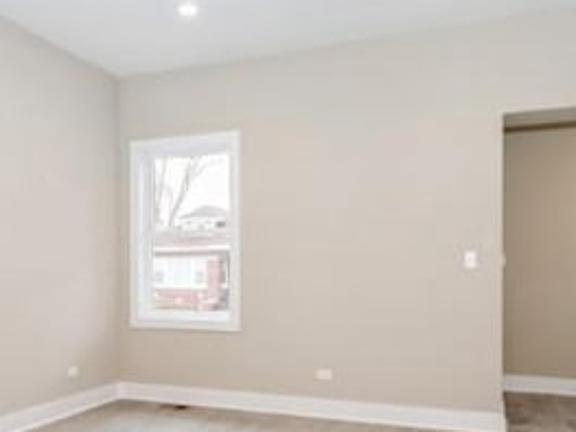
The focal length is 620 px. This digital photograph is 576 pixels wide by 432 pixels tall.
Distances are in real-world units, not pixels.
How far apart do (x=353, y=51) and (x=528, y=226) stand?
2616 mm

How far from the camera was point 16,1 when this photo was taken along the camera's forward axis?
158 inches

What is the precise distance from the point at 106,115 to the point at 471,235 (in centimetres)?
319

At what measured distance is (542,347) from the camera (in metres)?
6.39

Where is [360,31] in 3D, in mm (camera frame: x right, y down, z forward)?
(488, -1356, 5006)

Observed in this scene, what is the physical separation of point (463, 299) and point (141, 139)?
300cm

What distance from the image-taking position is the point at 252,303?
5229mm

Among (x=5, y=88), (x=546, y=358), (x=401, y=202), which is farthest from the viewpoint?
(x=546, y=358)

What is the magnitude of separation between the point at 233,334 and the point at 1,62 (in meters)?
2.80

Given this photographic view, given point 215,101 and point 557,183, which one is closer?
point 215,101

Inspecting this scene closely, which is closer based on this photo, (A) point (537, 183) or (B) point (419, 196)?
(B) point (419, 196)

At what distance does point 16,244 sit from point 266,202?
2.06 metres

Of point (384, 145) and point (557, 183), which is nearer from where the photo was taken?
point (384, 145)

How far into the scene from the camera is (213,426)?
4.54 metres

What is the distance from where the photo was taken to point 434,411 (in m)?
4.78

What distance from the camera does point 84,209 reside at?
5.10m

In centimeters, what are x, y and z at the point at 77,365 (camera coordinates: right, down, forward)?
(-174, 123, 485)

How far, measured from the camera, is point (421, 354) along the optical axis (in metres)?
4.85

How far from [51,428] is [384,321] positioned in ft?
8.66

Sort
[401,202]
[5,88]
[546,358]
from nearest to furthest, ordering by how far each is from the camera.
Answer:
[5,88]
[401,202]
[546,358]

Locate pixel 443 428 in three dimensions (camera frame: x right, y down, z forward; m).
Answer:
(1.10, 1.57, 4.72)

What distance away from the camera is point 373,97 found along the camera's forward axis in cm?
512

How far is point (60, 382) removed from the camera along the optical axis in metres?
4.61
